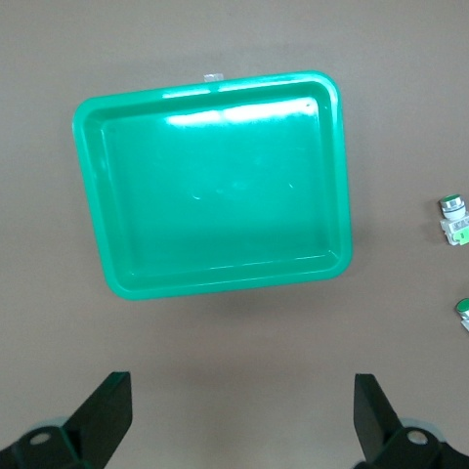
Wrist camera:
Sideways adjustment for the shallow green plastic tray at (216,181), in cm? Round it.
left: 6 cm
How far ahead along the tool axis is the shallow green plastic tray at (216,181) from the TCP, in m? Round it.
0.35 m
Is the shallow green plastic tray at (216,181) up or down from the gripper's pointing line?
up
